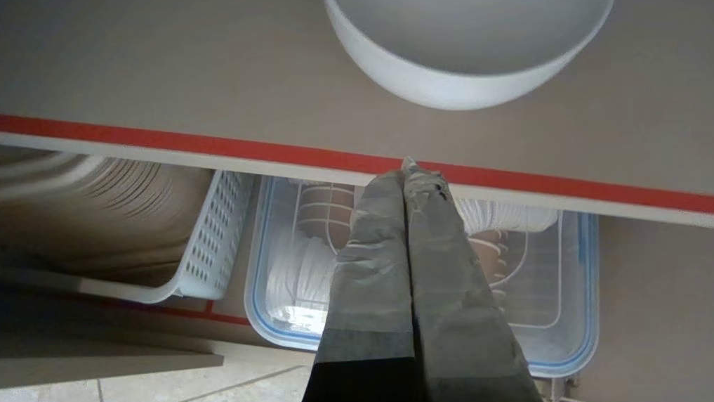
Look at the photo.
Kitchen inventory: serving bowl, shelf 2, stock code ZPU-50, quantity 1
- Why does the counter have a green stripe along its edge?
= The stripe along the counter's edge is actually red, and the photo doesn't show why it's there.
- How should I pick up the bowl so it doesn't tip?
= Grip its rim firmly, keeping it level
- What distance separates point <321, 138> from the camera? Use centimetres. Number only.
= 22.1
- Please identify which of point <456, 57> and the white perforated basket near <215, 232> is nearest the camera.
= point <456, 57>
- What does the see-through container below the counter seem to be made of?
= It seems to be made of clear plastic.
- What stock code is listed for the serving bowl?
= ZPU-50
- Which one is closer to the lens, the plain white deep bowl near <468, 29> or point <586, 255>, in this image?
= plain white deep bowl near <468, 29>
